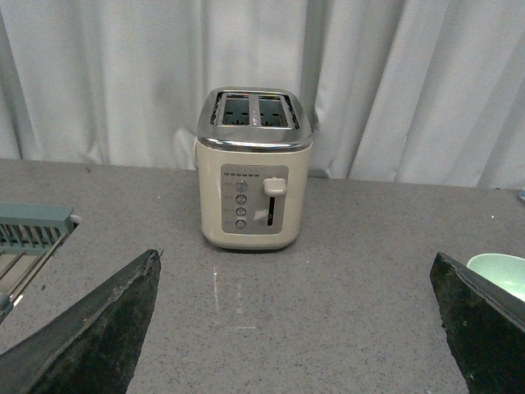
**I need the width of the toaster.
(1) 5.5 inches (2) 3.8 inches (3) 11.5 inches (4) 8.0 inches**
1

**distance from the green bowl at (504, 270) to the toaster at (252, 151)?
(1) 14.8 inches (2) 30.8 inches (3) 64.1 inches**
1

